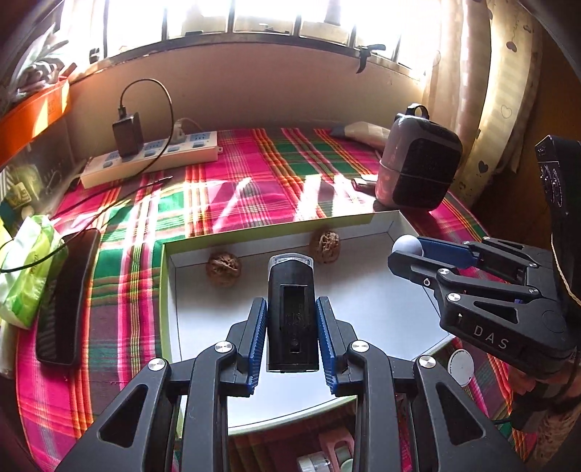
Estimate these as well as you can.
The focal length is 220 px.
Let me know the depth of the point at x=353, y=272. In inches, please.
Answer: The point at x=353, y=272 sits about 8.2 in away.
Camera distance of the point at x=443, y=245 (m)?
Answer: Depth: 0.144 m.
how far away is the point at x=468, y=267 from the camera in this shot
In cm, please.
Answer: 13.1 cm, roughly.
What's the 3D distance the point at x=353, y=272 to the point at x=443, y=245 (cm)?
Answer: Just about 9.0 cm.
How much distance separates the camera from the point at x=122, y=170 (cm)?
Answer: Maybe 26.5 cm.
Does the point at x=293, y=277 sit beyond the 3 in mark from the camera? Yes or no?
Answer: yes
